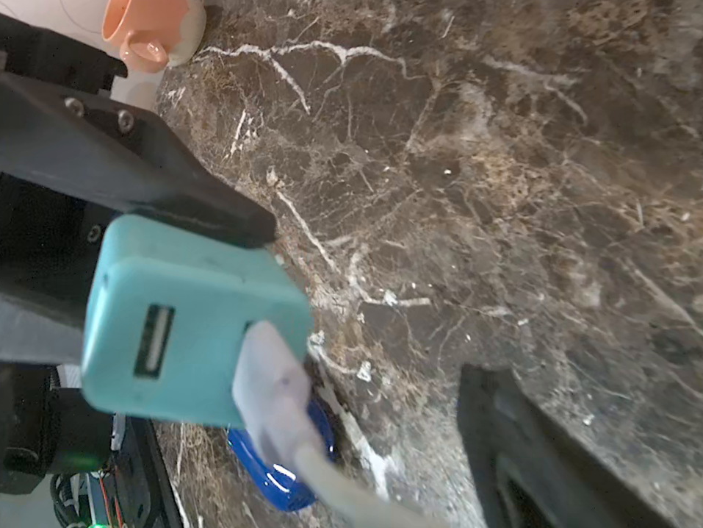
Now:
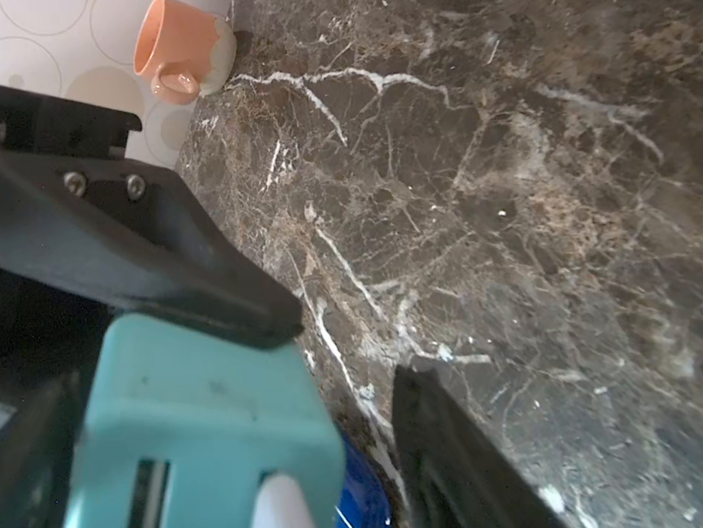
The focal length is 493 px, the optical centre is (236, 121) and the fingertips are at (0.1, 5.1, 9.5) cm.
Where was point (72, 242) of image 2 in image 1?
[76, 152]
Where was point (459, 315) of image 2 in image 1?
[404, 264]
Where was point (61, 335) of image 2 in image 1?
[46, 253]
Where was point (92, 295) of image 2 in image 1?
[93, 199]
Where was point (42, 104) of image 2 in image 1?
[42, 36]
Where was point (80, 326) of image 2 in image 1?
[63, 248]
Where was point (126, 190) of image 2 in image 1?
[117, 122]
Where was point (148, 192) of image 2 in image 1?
[136, 127]
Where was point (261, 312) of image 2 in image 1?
[243, 217]
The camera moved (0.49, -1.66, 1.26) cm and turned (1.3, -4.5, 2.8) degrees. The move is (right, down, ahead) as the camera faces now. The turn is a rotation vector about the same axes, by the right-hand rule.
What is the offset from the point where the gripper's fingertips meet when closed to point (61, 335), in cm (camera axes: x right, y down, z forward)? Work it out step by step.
Match in image 1: (46, 253)
Lens distortion: small
With the camera's turn undone = (46, 253) rotated by (-1.3, 4.5, -2.8) degrees = (95, 269)
Shift in y = 269 − 335 = -66 px
Pixels from centre = 269 − 121 = 148 px
Depth = (focal length × move down − pixels from centre × move ahead) ÷ shift = (493 × (-1.66) − 148 × 1.26) ÷ (-66) = (-818.38 − 186.48) ÷ (-66) = -1004.86 ÷ (-66) = 15.2 cm
Right of the camera ≈ -5.4 cm
Down from the camera ≈ 6.2 cm
Offset = (right, down, depth) − fingertips = (-5.4, 6.2, 15.2) − (0.1, 5.1, 9.5) = (-5.5, 1.1, 5.7) cm
If I closed now, would that point be between the fingertips? no
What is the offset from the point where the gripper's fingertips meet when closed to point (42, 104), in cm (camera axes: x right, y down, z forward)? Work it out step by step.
Match in image 1: (42, 36)
Lens distortion: small, but non-square pixels can throw off triangulation
Estimated depth ≈ 14.7 cm
Right of the camera = (x − centre x) × depth ÷ focal length = (42 − 236) × 14.7 ÷ 493 = -5.8 cm
Down from the camera = (y − centre y) × depth ÷ focal length = (104 − 121) × 14.7 ÷ 493 = -0.5 cm
Offset = (right, down, depth) − fingertips = (-5.8, -0.5, 14.7) − (0.1, 5.1, 9.5) = (-5.9, -5.6, 5.2) cm
If I closed now, would that point be between the fingertips? no
